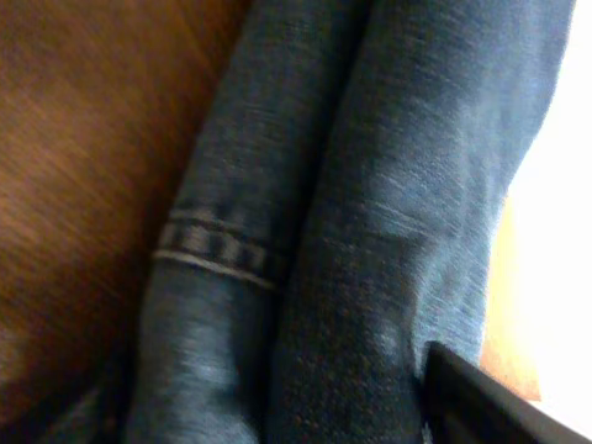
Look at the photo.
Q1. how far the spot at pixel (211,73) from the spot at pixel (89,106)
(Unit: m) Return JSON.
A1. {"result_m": 0.036}

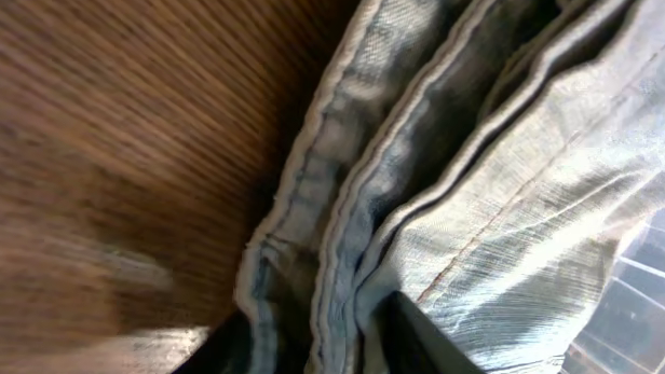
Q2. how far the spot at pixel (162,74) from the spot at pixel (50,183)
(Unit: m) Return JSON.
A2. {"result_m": 0.027}

